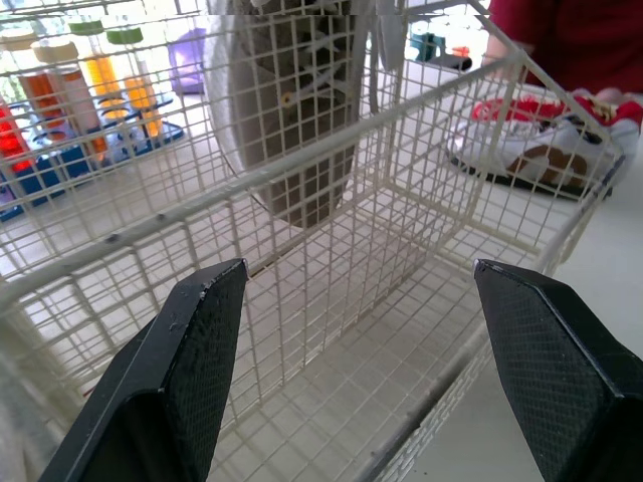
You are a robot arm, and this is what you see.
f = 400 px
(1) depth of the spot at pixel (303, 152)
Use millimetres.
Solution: 121
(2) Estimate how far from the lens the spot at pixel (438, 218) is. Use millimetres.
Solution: 298
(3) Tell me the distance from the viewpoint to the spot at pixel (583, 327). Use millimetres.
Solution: 64
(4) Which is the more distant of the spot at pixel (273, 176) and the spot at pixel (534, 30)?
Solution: spot at pixel (534, 30)
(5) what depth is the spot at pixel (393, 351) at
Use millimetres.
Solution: 237
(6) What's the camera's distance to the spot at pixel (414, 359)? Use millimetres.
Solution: 233
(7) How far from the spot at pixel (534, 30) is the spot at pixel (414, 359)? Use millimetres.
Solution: 836
